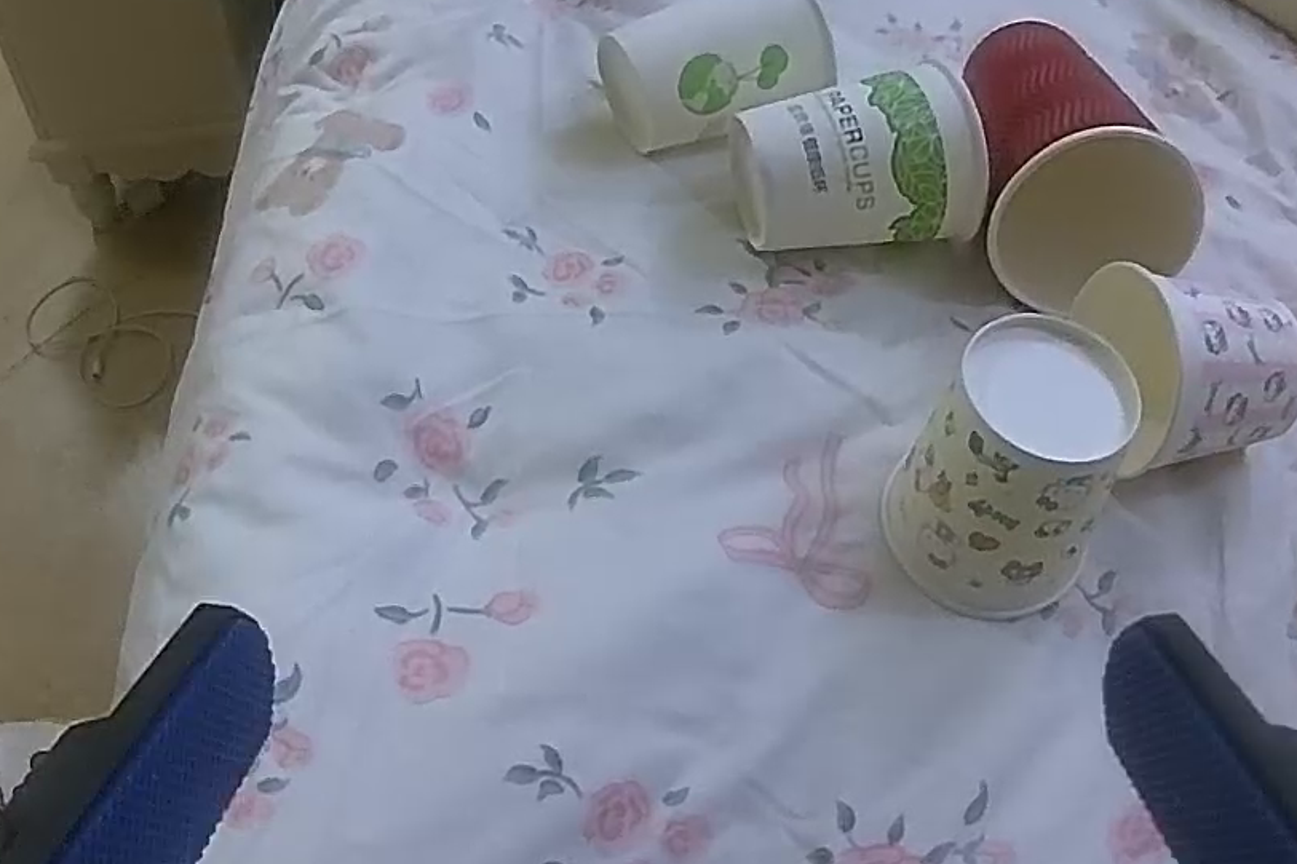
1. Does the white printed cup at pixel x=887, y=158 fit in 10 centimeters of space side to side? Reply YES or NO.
YES
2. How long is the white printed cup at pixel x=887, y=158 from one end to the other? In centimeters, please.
about 9.2 centimeters
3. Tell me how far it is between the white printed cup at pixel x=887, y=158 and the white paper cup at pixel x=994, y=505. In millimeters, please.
about 138 millimeters
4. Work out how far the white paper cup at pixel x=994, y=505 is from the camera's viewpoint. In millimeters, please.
about 258 millimeters
